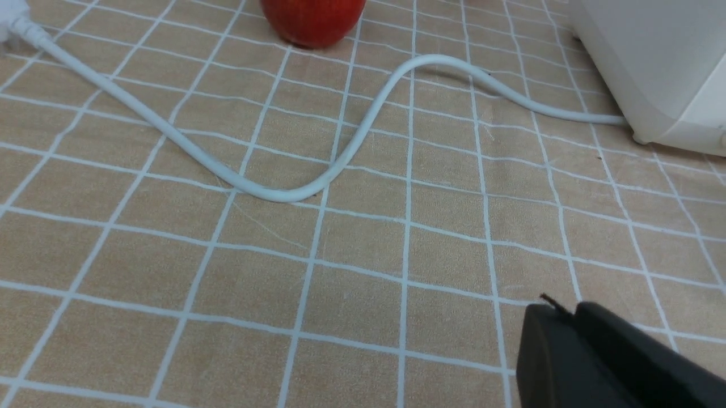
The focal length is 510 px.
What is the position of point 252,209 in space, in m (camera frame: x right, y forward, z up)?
(-0.055, 0.248, 0.001)

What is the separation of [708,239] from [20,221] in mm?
376

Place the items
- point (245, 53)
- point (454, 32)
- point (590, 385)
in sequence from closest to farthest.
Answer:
point (590, 385) → point (245, 53) → point (454, 32)

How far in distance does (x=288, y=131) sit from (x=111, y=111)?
92 mm

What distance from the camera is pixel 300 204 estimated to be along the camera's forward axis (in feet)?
0.85

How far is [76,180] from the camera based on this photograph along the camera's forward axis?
22.9 centimetres

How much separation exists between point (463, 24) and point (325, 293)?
330 mm

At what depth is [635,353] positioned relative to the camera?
0.10m

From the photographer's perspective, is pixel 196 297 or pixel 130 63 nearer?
pixel 196 297

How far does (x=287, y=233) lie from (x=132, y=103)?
0.11 metres

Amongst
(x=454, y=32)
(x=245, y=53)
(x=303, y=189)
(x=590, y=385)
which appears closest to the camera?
(x=590, y=385)

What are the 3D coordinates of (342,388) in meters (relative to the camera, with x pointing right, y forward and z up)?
(-0.009, 0.199, -0.069)

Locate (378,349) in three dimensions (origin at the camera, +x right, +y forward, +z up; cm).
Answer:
(0.5, 21.5, -5.8)

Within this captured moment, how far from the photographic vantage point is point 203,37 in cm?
33.8

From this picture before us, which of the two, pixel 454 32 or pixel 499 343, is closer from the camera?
pixel 499 343

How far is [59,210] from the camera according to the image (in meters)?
0.21

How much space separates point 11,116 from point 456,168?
0.24 m

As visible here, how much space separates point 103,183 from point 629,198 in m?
0.31

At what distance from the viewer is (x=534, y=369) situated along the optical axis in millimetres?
104

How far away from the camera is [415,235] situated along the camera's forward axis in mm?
268

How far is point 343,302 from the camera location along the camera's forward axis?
226mm

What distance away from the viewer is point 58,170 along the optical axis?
0.23 m

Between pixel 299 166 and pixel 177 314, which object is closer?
pixel 177 314
